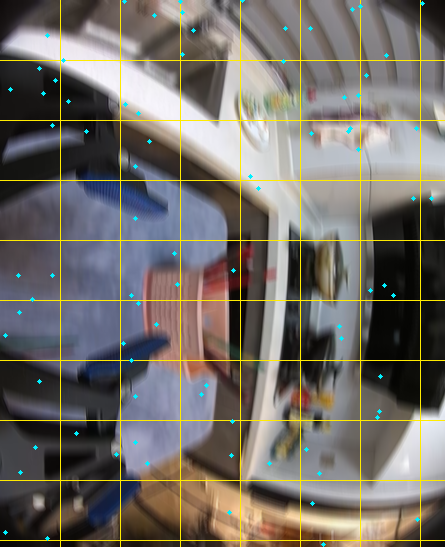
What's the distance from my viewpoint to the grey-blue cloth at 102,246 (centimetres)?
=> The photo places the grey-blue cloth at 102,246 at a depth of 30.0 centimetres.
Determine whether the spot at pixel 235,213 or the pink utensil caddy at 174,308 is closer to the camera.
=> Comparing how far the spot at pixel 235,213 and the pink utensil caddy at 174,308 are from the camera, the nearer is the pink utensil caddy at 174,308.
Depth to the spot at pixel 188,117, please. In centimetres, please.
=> The camera's distance to the spot at pixel 188,117 comes out to 34.4 centimetres.
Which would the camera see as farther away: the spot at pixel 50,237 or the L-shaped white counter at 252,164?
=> Of the pair the spot at pixel 50,237 and the L-shaped white counter at 252,164, the one farther out is the L-shaped white counter at 252,164.
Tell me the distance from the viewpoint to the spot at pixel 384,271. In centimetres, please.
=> The estimated depth of the spot at pixel 384,271 from the camera is 84.5 centimetres.
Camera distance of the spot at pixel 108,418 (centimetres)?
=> From the lens, the spot at pixel 108,418 is about 6.3 centimetres away.
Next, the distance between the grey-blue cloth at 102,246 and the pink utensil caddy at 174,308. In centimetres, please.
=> In the real scene, the grey-blue cloth at 102,246 and the pink utensil caddy at 174,308 are separated by 15.6 centimetres, point to point.
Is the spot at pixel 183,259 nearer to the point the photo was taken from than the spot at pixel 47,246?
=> Nope.
